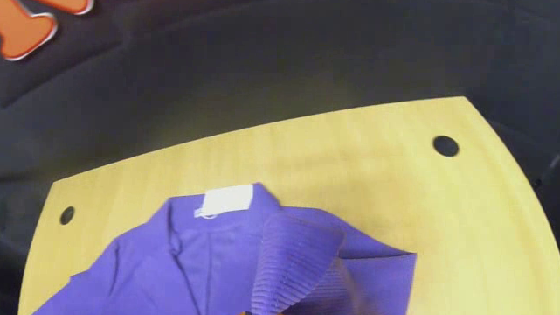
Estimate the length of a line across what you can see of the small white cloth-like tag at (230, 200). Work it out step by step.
Real size ≈ 9.2 cm
Opposite edges: (201, 206), (252, 196)
Apparent size = √((252 - 201)² + (206 - 196)²) = 52 px
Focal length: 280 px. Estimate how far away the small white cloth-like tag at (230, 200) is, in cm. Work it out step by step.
Distance from the camera = focal length · real size / apparent size = 280 · 9.2 / 52 = 49.5 cm
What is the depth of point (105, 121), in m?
0.465
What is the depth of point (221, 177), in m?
0.524
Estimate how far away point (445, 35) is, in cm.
29.2
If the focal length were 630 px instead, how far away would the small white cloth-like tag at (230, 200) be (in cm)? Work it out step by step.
Distance from the camera = focal length · real size / apparent size = 630 · 9.2 / 52 = 111.5 cm
